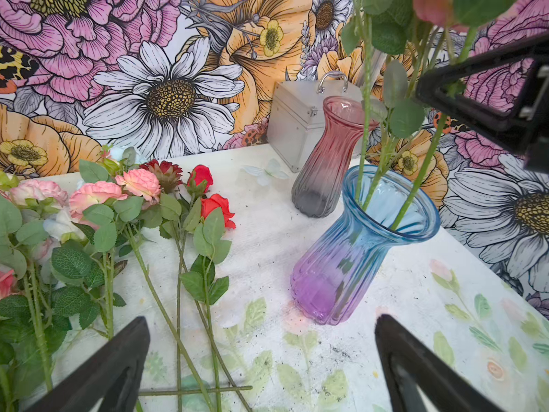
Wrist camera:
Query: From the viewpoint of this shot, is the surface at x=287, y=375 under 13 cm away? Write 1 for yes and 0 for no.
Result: 0
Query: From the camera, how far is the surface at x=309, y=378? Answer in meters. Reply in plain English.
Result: Looking through the camera, the surface at x=309, y=378 is about 0.315 m away.
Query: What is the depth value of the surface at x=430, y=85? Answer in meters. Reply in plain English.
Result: The surface at x=430, y=85 sits 0.188 m from the camera.
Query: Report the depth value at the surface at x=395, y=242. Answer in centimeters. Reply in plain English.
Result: The surface at x=395, y=242 appears at a camera distance of 22.0 cm.
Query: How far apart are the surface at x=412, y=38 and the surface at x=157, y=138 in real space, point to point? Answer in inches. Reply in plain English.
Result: Measured in 3D, the distance from the surface at x=412, y=38 to the surface at x=157, y=138 is 20.1 in.
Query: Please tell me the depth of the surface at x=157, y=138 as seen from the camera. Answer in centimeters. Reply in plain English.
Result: The estimated depth of the surface at x=157, y=138 from the camera is 52.5 cm.
